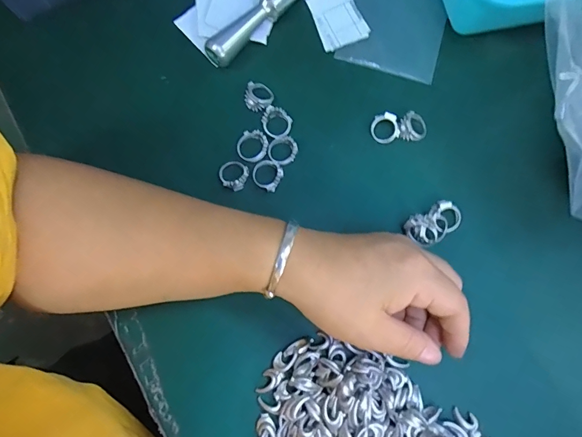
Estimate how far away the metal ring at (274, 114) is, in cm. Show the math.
Edge pixels: (276, 106), (276, 138)
True span ≈ 2.4 cm
Span in the image = 138 - 106 = 32 px
Focal length ≈ 380 px
Depth = focal length × true span / span in the image = 380 × 2.4 / 32 = 28.5 cm
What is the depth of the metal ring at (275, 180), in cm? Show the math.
Edge pixels: (254, 166), (279, 182)
True span ≈ 2.2 cm
Span in the image = √((279 - 254)² + (182 - 166)²) = 30 px
Depth = focal length × true span / span in the image = 380 × 2.2 / 30 = 27.9 cm
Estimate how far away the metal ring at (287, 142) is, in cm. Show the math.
Edge pixels: (267, 151), (298, 150)
True span ≈ 2.3 cm
Span in the image = √((298 - 267)² + (151 - 150)²) = 31 px
Depth = focal length × true span / span in the image = 380 × 2.3 / 31 = 28.2 cm
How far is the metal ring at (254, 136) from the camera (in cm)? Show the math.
Edge pixels: (253, 130), (253, 162)
True span ≈ 2.4 cm
Span in the image = 162 - 130 = 32 px
Depth = focal length × true span / span in the image = 380 × 2.4 / 32 = 28.5 cm
